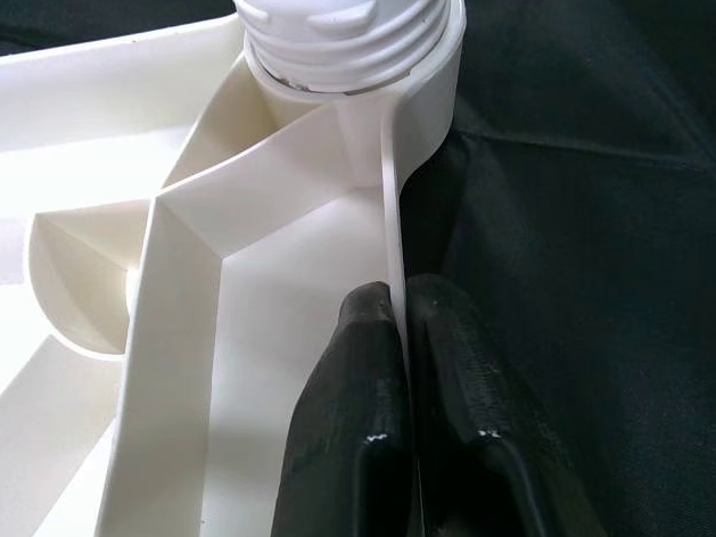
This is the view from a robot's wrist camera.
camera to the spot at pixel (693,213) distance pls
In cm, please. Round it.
Approximately 12 cm
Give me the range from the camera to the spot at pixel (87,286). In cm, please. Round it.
Approximately 14 cm
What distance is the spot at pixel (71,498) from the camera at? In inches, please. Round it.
Approximately 5 in
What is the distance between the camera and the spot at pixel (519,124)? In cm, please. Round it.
Approximately 14 cm
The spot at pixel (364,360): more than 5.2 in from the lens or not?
Nope
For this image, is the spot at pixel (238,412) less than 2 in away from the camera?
Nope
